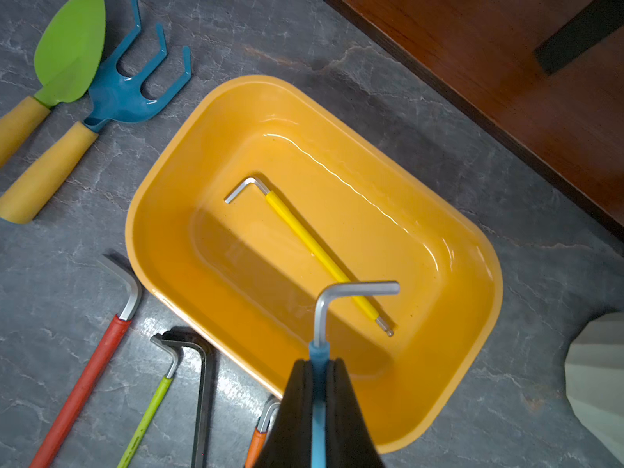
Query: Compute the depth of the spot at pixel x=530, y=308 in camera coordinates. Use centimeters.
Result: Close to 24.0 centimeters.
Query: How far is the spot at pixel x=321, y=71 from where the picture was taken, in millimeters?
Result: The depth is 249 millimeters.
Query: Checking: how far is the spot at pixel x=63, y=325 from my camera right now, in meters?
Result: 0.244 meters or so.
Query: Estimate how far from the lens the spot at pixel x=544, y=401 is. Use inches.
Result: I'd say 9.3 inches.
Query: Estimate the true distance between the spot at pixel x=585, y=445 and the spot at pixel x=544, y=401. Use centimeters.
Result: Around 4.9 centimeters.
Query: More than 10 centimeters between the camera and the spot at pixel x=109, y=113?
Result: yes
